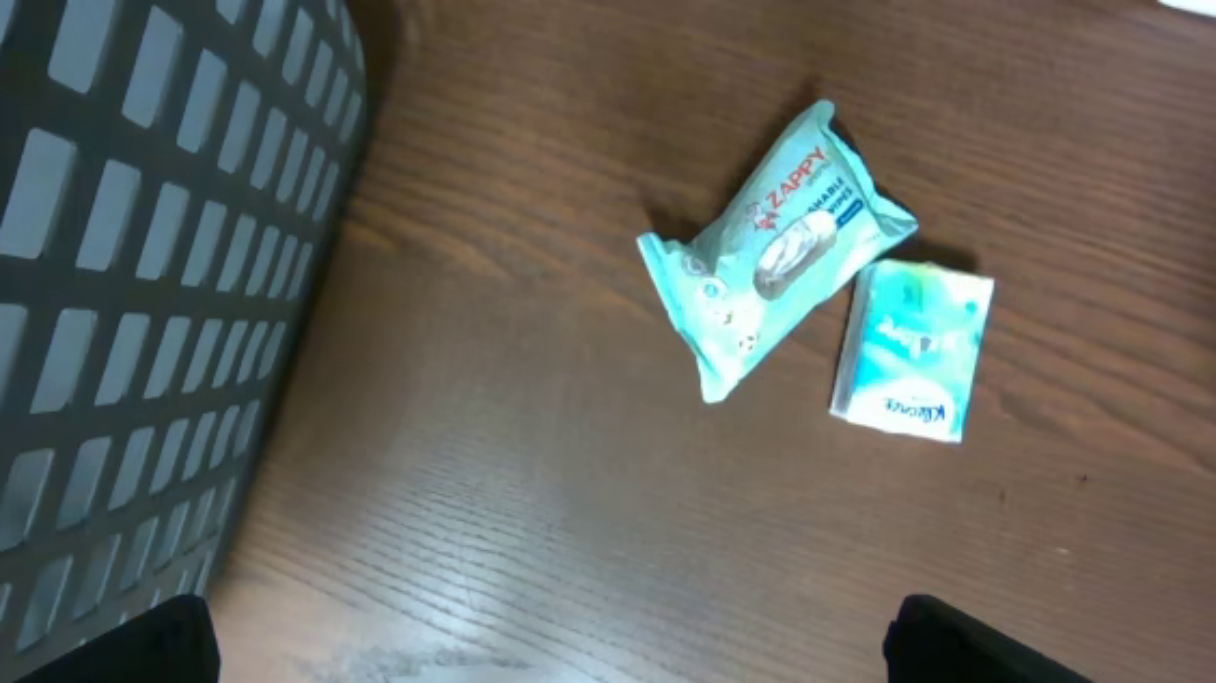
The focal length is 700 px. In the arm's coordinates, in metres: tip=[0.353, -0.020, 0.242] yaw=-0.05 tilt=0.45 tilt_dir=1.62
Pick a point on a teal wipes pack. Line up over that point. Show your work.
Teal wipes pack: at (809, 222)
Spot straight below the gripper: (567, 454)
Offset right in the picture ≈ 0.103 m
Offset up in the picture ≈ 0.104 m
Picture right, in the arm's axes = (cos(yaw), sin(yaw)) = (cos(-0.05), sin(-0.05)) = (0.999, -0.050)
Picture up, in the arm's axes = (-sin(yaw), cos(yaw)) = (0.050, 0.999)
Move = offset right · picture right + offset up · picture up = 0.103 · (0.999, -0.050) + 0.104 · (0.050, 0.999) = (0.108, 0.099) m
New position = tip + move = (0.353, -0.020) + (0.108, 0.099) = (0.461, 0.079) m
Length of the move = √(0.108² + 0.099²) = 0.147 m
Lined up before moving (within 0.02 m)? 0.147 ≥ 0.02, so no
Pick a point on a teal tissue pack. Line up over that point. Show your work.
Teal tissue pack: at (919, 309)
Spot straight below the gripper: (567, 454)
Offset right in the picture ≈ 0.153 m
Offset up in the picture ≈ 0.069 m
Picture right, in the arm's axes = (cos(yaw), sin(yaw)) = (cos(-0.05), sin(-0.05)) = (0.999, -0.050)
Picture up, in the arm's axes = (-sin(yaw), cos(yaw)) = (0.050, 0.999)
Move = offset right · picture right + offset up · picture up = 0.153 · (0.999, -0.050) + 0.069 · (0.050, 0.999) = (0.156, 0.061) m
New position = tip + move = (0.353, -0.020) + (0.156, 0.061) = (0.509, 0.041) m
Length of the move = √(0.156² + 0.061²) = 0.168 m
Lined up before moving (within 0.02 m)? 0.168 ≥ 0.02, so no
